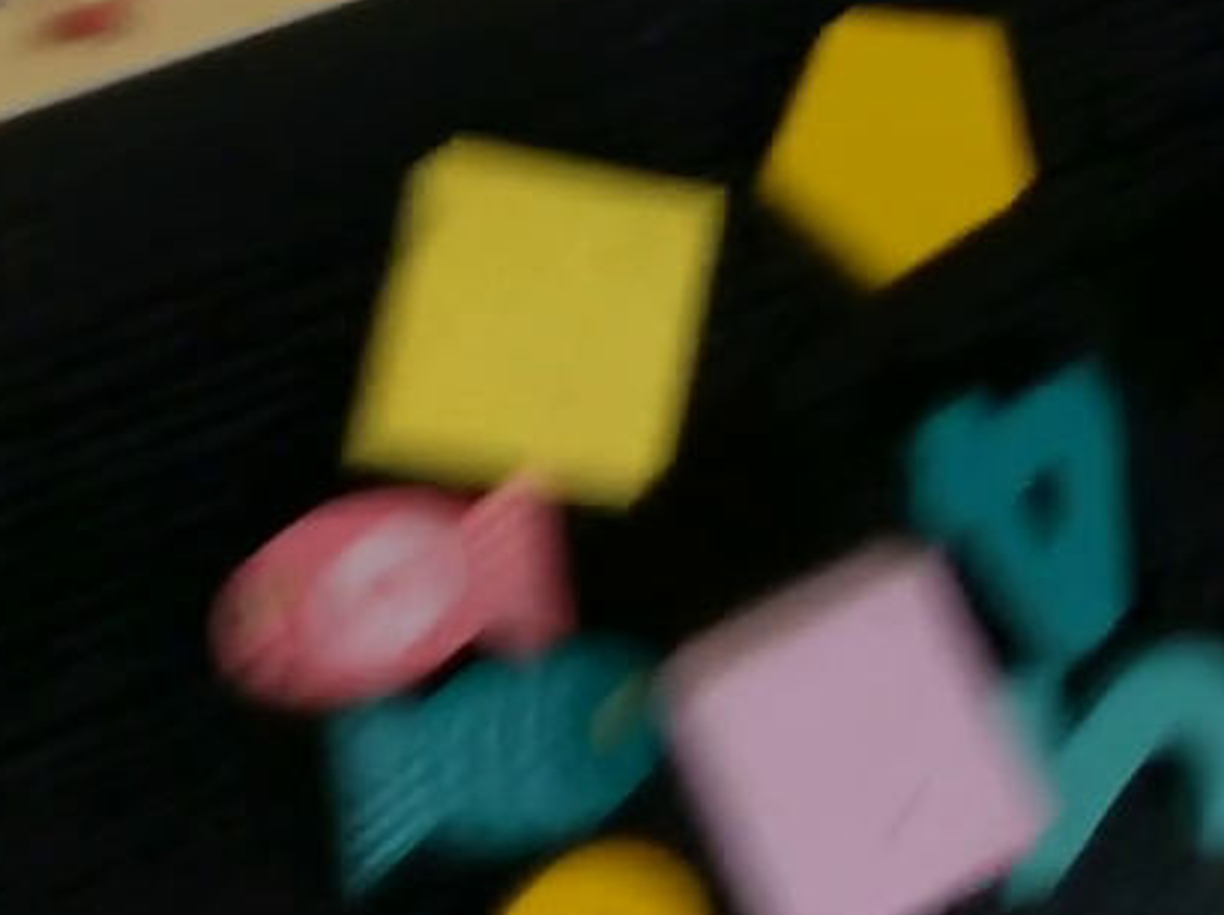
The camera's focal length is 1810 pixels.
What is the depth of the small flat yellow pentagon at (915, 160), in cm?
25.2
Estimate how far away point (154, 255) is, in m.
0.246
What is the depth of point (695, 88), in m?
0.257
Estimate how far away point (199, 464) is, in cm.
24.3
